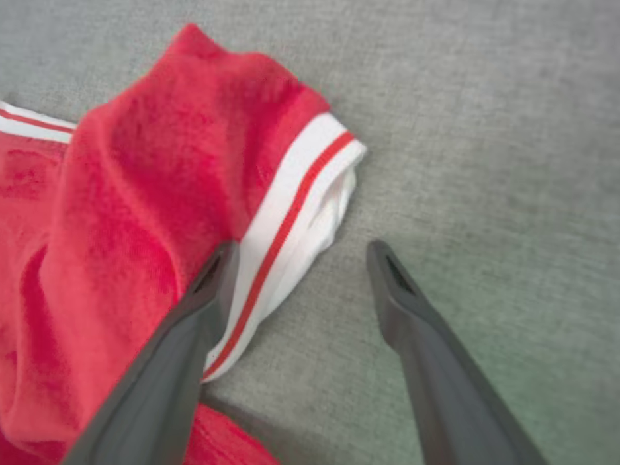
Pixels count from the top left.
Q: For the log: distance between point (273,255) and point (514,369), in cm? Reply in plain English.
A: Taking depth into account, point (273,255) and point (514,369) are 7.7cm apart.
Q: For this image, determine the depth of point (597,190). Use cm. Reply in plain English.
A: Point (597,190) lies at roughly 9.0cm from the camera.
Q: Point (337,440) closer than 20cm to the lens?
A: yes
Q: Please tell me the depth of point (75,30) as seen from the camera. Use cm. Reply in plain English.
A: The distance between the lens and point (75,30) is 15.2cm.
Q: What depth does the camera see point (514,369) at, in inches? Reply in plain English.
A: The camera sees point (514,369) at a depth of 3.6in.
